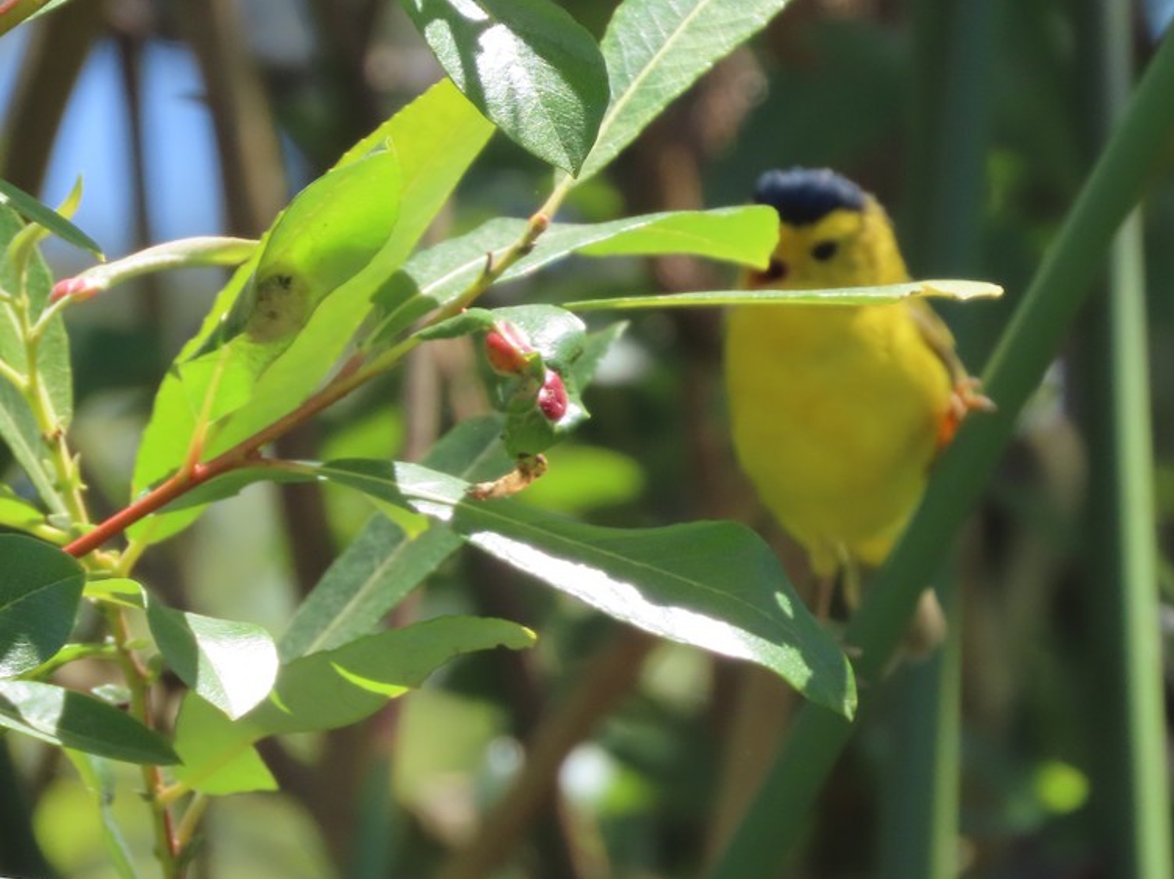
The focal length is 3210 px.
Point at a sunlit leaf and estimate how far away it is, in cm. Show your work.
Pixel: (636, 572)
Opposite edges: (318, 465), (850, 666)
Apparent span = √((850 - 318)² + (666 - 465)²) = 569 px
Physical span ≈ 8.3 cm
Distance = focal length · physical span / apparent span = 3210 · 8.3 / 569 = 46.8 cm
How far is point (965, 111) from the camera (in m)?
0.59
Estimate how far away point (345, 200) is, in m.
0.47
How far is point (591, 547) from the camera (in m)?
0.47
